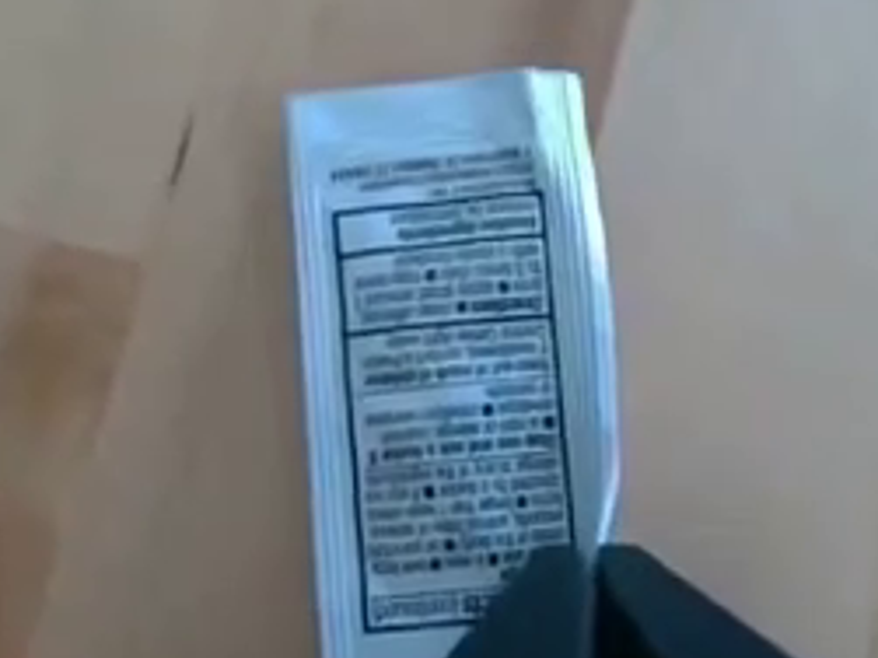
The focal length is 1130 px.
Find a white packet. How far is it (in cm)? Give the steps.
Location: (456, 323)
Edges: (304, 393), (615, 373)
Size in the image = sqrt((615 - 304)^2 + (393 - 373)^2) = 312 px
Real size ≈ 2.6 cm
Depth = focal length * real size / size in the image = 1130 * 2.6 / 312 = 9.4 cm
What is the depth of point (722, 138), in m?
0.094
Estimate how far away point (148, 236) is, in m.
0.094
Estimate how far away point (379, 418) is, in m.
0.094
